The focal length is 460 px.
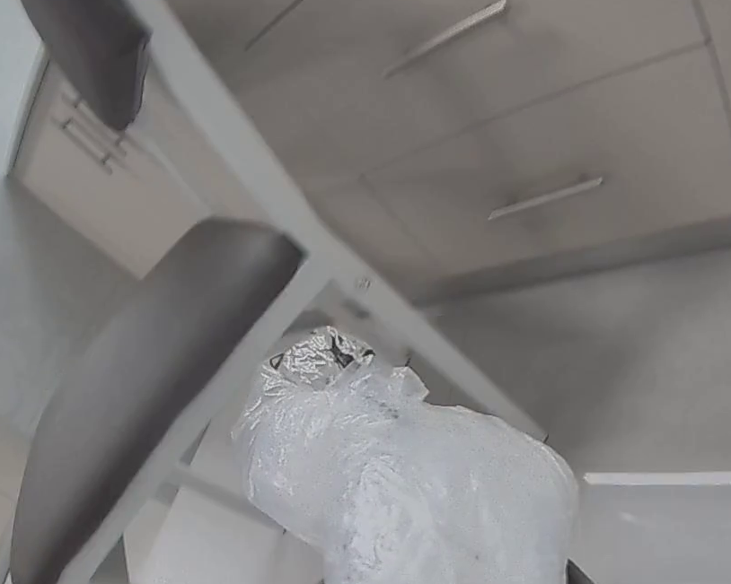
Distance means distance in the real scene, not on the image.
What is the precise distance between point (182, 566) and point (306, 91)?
0.984 meters

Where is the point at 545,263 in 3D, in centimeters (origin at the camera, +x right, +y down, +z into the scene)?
(29.0, -4.9, 71.5)

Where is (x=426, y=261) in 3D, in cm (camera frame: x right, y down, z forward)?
(9.5, -4.9, 73.0)

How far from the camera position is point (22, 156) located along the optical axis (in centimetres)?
88.8

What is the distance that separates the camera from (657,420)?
0.470m

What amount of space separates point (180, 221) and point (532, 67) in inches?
27.68

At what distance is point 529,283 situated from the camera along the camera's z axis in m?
0.765

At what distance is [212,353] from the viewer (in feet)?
1.089

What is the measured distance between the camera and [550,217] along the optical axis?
56.7cm

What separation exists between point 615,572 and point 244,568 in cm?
67.0

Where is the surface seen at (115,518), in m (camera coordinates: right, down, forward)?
(-0.196, 0.168, 0.316)

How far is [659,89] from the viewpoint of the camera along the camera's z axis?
379mm

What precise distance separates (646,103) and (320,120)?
15.05 inches

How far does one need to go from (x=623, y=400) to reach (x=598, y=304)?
0.563 ft

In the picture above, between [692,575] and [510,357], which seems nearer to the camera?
[692,575]

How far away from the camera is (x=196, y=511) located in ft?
3.333

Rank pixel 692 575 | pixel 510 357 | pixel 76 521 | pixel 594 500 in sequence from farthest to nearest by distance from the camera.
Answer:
pixel 510 357
pixel 594 500
pixel 692 575
pixel 76 521

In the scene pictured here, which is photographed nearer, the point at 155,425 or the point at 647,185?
the point at 155,425

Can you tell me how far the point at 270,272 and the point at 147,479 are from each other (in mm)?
184

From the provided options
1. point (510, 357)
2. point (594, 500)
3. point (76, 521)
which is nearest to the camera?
point (76, 521)

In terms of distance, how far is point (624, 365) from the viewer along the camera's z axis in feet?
1.791

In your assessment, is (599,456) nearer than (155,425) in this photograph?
No

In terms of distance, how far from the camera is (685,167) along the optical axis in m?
0.430
